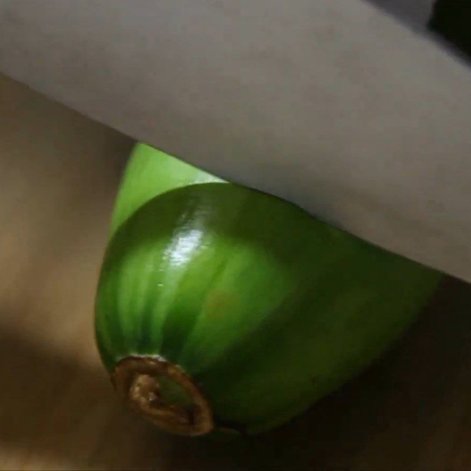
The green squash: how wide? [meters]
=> 0.070 meters
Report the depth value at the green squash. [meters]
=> 0.246 meters
